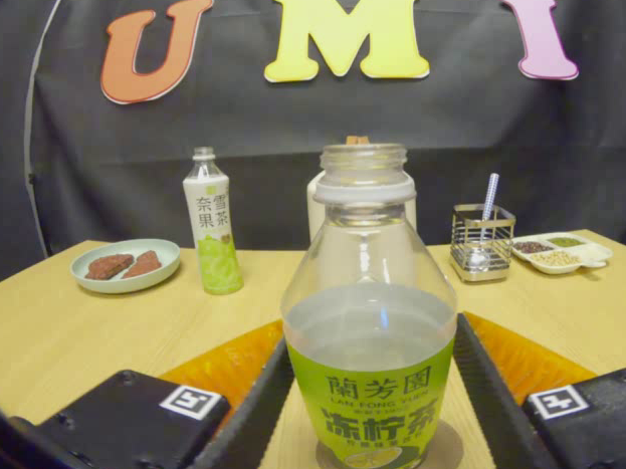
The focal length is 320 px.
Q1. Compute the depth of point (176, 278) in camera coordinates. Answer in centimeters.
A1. 48.1 centimeters

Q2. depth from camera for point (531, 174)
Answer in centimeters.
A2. 56.1 centimeters

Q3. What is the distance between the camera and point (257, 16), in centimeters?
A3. 54.0 centimeters

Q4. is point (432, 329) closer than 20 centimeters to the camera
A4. Yep

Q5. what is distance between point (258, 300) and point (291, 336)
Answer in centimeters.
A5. 30.5 centimeters

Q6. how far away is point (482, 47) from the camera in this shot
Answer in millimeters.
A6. 499 millimeters

